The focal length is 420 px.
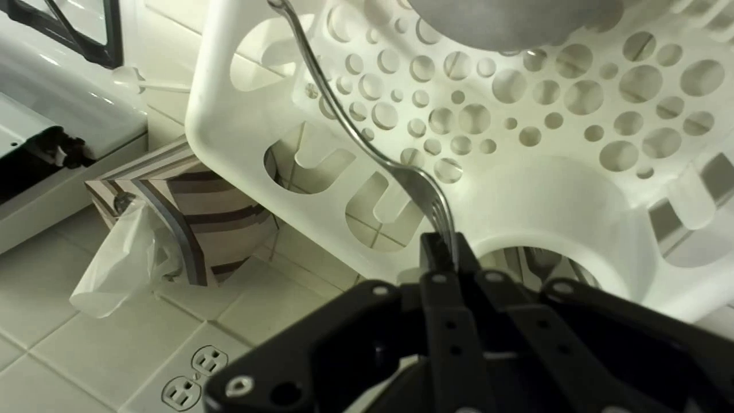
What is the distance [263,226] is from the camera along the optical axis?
1.427 feet

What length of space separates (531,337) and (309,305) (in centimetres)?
44.7

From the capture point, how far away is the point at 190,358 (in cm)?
42.5

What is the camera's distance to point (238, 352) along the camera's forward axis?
0.443m

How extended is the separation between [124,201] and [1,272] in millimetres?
182

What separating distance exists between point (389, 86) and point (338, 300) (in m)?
0.270

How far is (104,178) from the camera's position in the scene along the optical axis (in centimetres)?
37.1

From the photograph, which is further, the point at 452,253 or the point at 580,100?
the point at 580,100

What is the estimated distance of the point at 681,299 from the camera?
9.53 inches

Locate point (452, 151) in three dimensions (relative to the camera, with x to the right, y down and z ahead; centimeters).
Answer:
(7.0, -4.9, 36.0)

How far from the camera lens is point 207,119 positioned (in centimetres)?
31.4

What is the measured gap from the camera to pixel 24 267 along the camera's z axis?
1.436 ft

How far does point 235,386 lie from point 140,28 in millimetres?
476

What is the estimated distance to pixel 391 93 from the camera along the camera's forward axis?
35.5 centimetres

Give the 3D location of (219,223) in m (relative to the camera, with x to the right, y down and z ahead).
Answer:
(-0.136, 0.014, 0.382)

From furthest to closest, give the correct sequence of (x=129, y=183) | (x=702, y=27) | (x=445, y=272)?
(x=129, y=183) → (x=702, y=27) → (x=445, y=272)

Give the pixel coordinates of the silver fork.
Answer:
(367,150)

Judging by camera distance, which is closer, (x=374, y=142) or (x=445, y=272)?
(x=445, y=272)
